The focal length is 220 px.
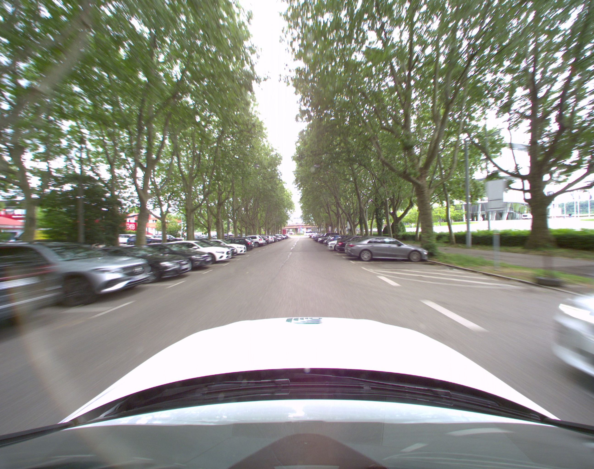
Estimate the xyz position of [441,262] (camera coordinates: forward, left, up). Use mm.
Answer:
(11482, -7276, -1487)

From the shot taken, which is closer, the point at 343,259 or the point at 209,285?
the point at 209,285

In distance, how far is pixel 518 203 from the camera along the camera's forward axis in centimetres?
850

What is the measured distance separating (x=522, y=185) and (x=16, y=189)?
181 feet

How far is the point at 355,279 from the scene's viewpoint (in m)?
7.47

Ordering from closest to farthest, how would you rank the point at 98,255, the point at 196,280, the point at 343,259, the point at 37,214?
the point at 98,255 < the point at 196,280 < the point at 343,259 < the point at 37,214

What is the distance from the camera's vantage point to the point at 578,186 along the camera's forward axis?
13.2 m

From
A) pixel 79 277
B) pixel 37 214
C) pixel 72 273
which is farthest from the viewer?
pixel 37 214

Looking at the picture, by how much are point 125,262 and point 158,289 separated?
48.3 inches

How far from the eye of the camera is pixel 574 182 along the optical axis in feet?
44.9

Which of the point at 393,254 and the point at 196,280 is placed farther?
the point at 393,254

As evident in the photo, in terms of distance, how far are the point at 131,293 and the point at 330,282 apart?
5890 millimetres

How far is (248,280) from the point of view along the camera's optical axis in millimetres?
7628

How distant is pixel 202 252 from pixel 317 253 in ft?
28.7

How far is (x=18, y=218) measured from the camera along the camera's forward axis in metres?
40.9

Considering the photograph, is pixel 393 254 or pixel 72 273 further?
pixel 393 254

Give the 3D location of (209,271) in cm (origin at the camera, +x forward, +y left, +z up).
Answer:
(1021, 419, -171)

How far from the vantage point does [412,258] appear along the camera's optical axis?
40.9 ft

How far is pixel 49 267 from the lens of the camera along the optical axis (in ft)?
13.9

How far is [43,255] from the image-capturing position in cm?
425

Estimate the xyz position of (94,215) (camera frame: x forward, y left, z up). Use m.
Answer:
(18.56, 17.29, 1.44)

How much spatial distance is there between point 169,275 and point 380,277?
7.58 metres

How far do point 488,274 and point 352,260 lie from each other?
19.0 ft
